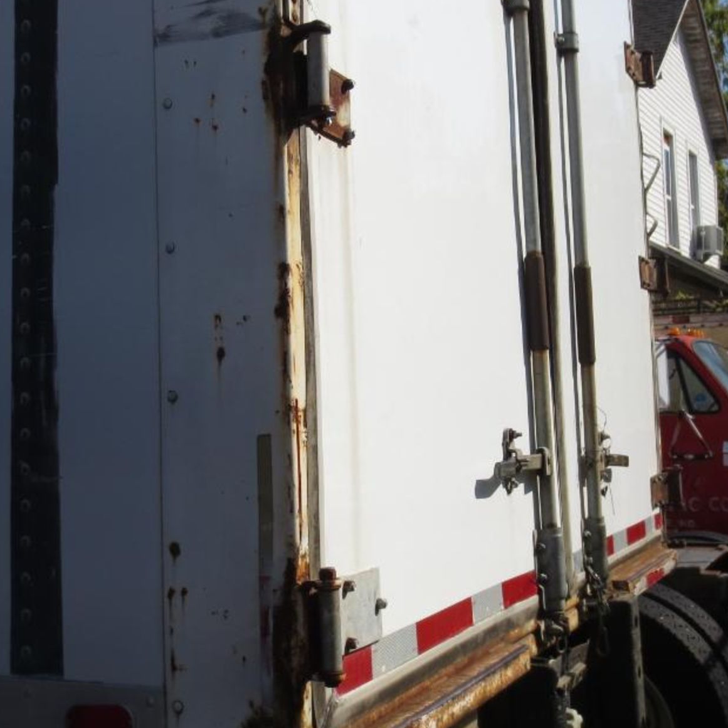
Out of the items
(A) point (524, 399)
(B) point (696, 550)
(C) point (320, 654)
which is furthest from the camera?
(B) point (696, 550)

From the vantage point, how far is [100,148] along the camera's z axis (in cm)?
248

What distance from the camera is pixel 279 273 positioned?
7.50ft

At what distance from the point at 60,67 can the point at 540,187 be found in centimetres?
168

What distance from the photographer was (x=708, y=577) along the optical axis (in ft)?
19.9

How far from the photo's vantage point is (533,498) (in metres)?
3.55

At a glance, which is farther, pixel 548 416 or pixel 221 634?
pixel 548 416

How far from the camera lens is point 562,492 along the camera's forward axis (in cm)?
376

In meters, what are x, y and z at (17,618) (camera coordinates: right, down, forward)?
(-0.65, 0.47, 2.49)

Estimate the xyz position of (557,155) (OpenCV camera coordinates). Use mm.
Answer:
(602, -648, 4026)

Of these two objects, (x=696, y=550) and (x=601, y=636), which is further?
(x=696, y=550)

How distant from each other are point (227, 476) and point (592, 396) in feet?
6.99

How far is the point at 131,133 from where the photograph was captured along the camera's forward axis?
2451mm

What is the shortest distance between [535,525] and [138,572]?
57.3 inches

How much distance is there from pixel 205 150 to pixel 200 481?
23.5 inches

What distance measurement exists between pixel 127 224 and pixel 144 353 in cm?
24

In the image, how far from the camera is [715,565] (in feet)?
21.7

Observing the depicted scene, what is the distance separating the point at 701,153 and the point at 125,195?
25.6 m

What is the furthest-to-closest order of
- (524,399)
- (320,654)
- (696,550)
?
(696,550) > (524,399) > (320,654)

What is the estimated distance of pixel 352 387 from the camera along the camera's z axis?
2.51 m

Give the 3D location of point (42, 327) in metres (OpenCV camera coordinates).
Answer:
(-0.61, -0.07, 2.51)

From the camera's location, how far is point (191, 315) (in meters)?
2.35
